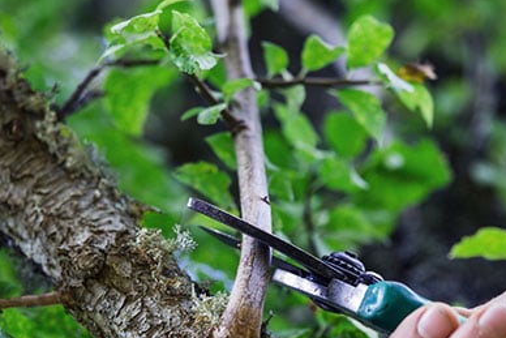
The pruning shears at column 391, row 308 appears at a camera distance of 44 cm.
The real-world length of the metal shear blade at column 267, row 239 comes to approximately 7 cm.
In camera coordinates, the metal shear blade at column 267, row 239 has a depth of 45 cm.
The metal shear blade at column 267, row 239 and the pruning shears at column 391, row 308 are 5 cm apart.
